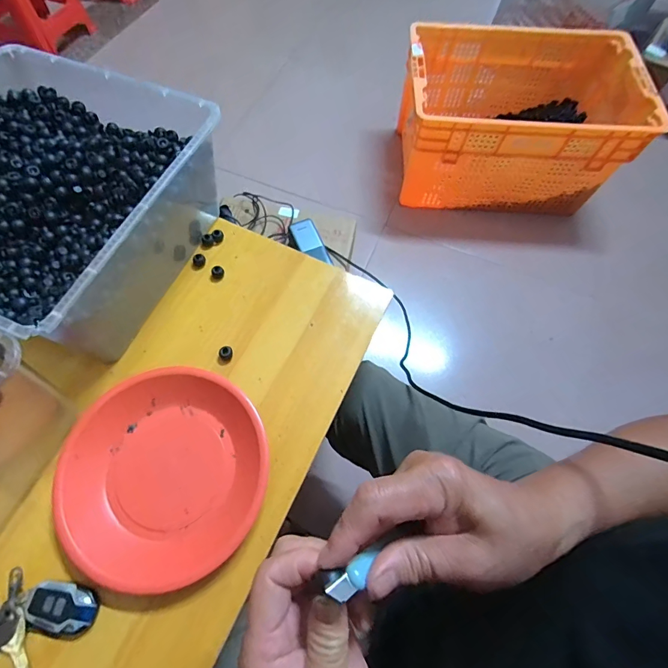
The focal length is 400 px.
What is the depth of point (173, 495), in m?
0.37
